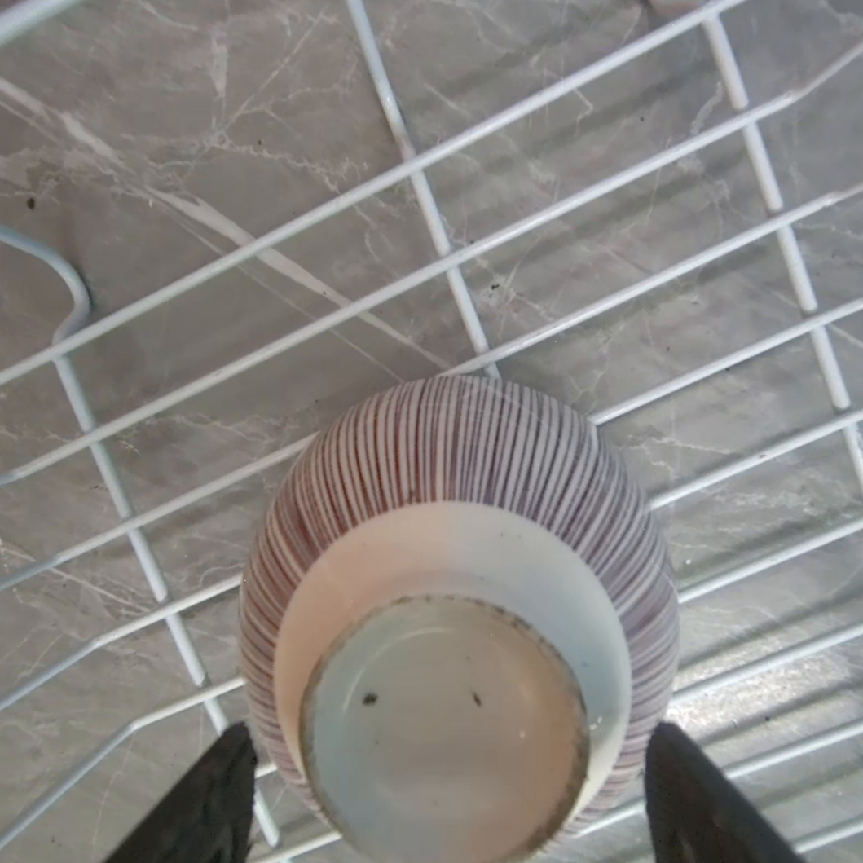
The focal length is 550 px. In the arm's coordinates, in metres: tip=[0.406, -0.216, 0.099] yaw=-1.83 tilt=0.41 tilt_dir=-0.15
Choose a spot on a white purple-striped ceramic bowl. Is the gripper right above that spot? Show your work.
White purple-striped ceramic bowl: at (458, 510)
Where the gripper would land: (448, 749)
Offset right in the picture: about 0.002 m
Offset up in the picture: about 0.039 m
Picture right, in the arm's axes = (cos(yaw), sin(yaw)) = (cos(-1.83), sin(-1.83)) = (-0.256, -0.967)
Picture up, in the arm's axes = (-sin(yaw), cos(yaw)) = (0.967, -0.256)
Move = offset right * picture right + offset up * picture up = 0.002 * (-0.256, -0.967) + 0.039 * (0.967, -0.256) = (0.037, -0.012) m
Target = tip + move = (0.406, -0.216) + (0.037, -0.012) = (0.443, -0.228) m
Distance to move = sqrt(0.037^2 + (-0.012)^2) = 0.039 m
Lined up (within 0.02 m)? 0.039 >= 0.02, so no
